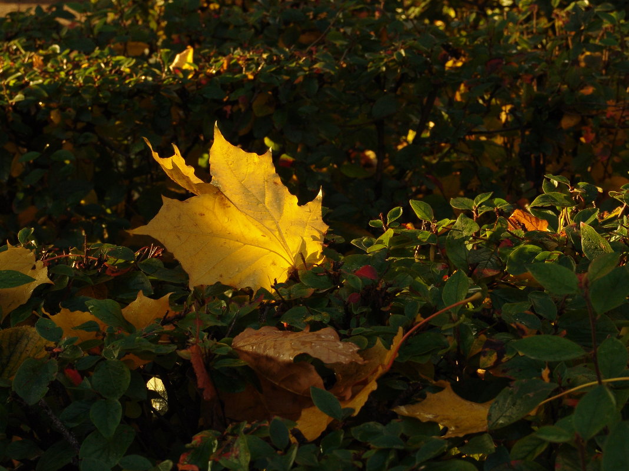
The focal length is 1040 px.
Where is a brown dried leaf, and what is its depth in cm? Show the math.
Location: (297, 344)
Opposite edges: (234, 340), (357, 350)
Size in the image = √((357 - 234)² + (350 - 340)²) = 123 px
True size ≈ 7.9 cm
Depth = focal length · true size / size in the image = 1040 · 7.9 / 123 = 66.8 cm
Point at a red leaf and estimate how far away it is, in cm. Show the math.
Location: (201, 373)
Opposite edges: (192, 344), (210, 399)
Size in the image = √((210 - 192)² + (399 - 344)²) = 58 px
True size ≈ 3.6 cm
Depth = focal length · true size / size in the image = 1040 · 3.6 / 58 = 64.6 cm
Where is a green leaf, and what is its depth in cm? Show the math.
Location: (548, 348)
Opposite edges: (509, 344), (585, 352)
Size in the image = √((585 - 509)² + (352 - 344)²) = 76 px
True size ≈ 4.4 cm
Depth = focal length · true size / size in the image = 1040 · 4.4 / 76 = 60.2 cm
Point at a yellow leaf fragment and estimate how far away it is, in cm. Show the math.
Location: (237, 221)
Opposite edges: (164, 199), (322, 244)
Size in the image = √((322 - 164)² + (244 - 199)²) = 164 px
True size ≈ 12.6 cm
Depth = focal length · true size / size in the image = 1040 · 12.6 / 164 = 79.9 cm
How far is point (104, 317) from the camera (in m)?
0.696
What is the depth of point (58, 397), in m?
0.677
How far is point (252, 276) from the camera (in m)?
0.789
